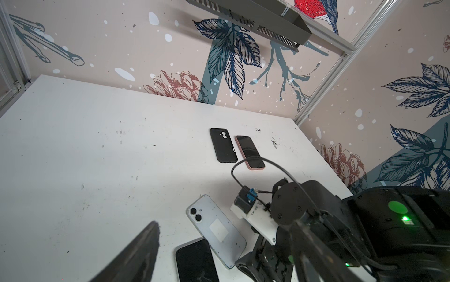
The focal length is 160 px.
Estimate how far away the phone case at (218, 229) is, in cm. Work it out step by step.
Real span ≈ 6.7 cm
Opposite edges: (207, 239), (229, 221)
Span in the image = sqrt((229 - 207)^2 + (239 - 221)^2) = 28 px
Depth = focal length * real span / span in the image = 160 * 6.7 / 28 = 38.3 cm
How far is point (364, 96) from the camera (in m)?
0.701
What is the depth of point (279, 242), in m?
0.255
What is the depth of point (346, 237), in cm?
17.6
